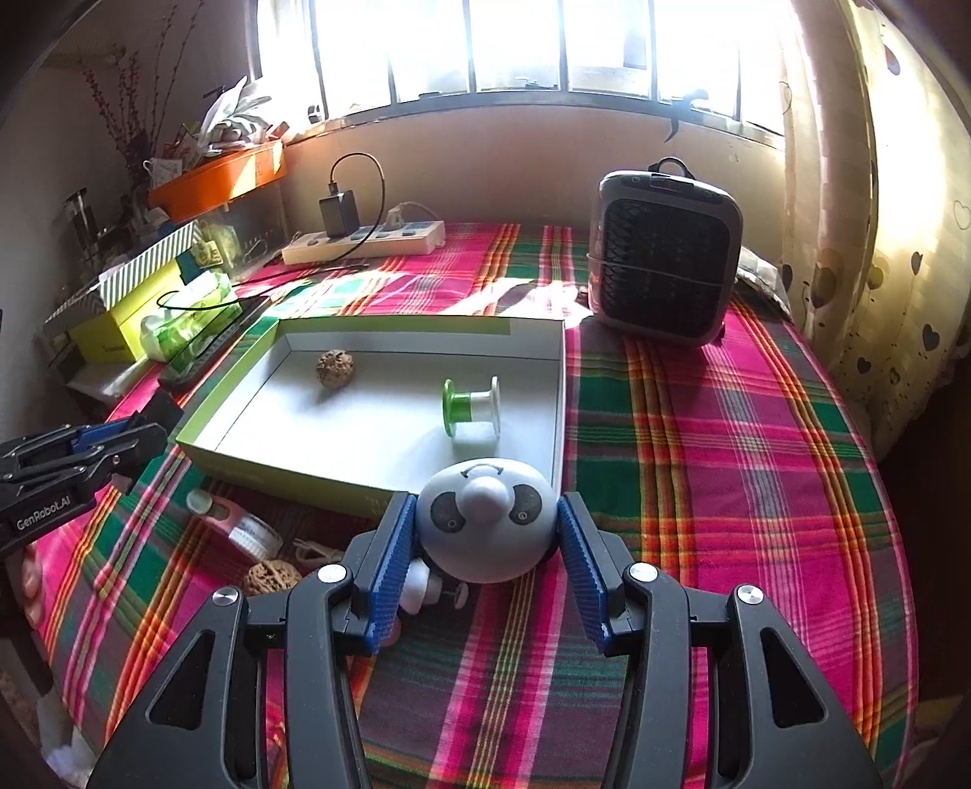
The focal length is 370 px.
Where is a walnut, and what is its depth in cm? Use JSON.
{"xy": [335, 365], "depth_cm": 25.1}
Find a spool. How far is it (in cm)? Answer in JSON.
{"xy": [460, 406], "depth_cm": 20.9}
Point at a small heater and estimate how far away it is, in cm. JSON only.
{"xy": [666, 237], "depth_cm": 21.9}
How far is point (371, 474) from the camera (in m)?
0.206
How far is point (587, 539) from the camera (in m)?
0.090
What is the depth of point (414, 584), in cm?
13.9
